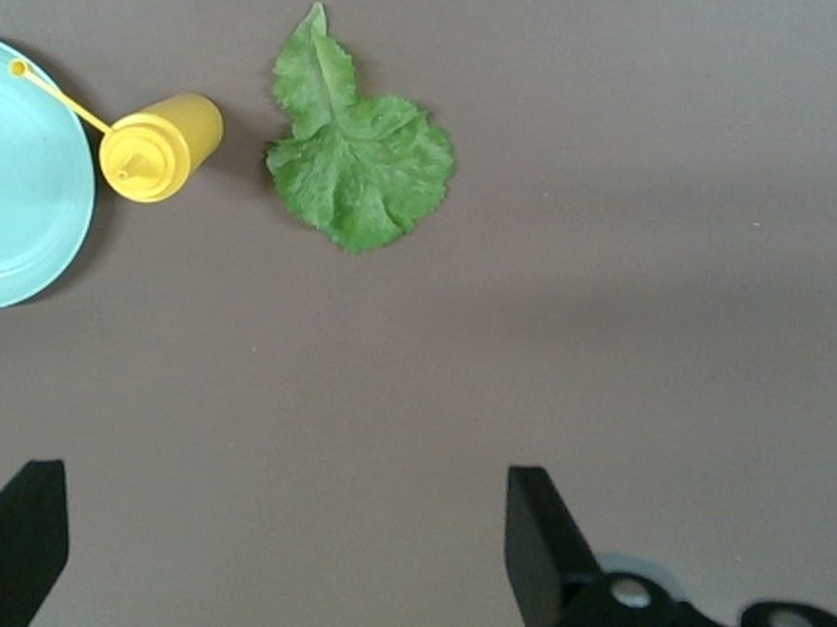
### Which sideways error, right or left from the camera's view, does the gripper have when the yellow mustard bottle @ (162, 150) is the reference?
Right

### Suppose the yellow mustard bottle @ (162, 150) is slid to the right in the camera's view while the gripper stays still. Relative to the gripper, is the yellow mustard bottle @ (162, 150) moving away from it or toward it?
Toward it

